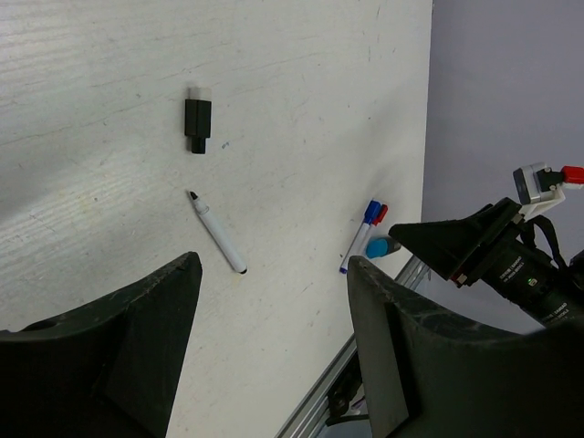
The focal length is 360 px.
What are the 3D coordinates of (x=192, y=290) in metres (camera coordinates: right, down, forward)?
(-0.036, 0.027, 0.140)

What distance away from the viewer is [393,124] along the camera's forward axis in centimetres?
47.5

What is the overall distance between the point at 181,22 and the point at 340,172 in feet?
0.759

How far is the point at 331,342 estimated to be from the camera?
0.477m

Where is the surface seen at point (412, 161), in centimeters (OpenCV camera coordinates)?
(20.1, -9.6, 56.1)

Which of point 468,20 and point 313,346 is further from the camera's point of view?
point 468,20

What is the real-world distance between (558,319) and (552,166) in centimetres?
28.6

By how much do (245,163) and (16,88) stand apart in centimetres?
14.9

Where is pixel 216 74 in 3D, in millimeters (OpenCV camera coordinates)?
(-46, -99, 238)

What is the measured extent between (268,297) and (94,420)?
269mm

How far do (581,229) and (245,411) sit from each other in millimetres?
566

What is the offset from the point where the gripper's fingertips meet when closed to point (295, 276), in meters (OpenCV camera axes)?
(0.016, 0.038, 0.220)

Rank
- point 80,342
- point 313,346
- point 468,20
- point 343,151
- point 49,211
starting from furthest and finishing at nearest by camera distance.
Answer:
point 468,20, point 313,346, point 343,151, point 49,211, point 80,342

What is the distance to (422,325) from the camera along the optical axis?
2.98 inches

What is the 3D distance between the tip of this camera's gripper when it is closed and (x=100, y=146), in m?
0.116

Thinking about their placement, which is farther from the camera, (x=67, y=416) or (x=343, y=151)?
(x=343, y=151)

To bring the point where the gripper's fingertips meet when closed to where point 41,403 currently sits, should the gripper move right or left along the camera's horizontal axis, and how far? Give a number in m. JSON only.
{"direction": "left", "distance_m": 0.035}

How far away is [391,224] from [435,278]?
1.005 feet

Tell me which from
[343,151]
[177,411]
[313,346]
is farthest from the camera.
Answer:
[313,346]

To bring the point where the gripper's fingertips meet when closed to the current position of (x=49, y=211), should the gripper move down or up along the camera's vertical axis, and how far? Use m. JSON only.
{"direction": "up", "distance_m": 0.022}

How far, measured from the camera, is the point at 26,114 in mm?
161

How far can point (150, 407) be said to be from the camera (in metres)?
0.098

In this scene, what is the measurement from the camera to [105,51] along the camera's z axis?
18.1cm

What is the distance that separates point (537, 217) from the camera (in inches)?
14.55

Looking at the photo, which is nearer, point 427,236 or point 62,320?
point 62,320

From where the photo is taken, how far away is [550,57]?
0.471 metres

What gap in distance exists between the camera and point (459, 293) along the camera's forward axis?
762 millimetres
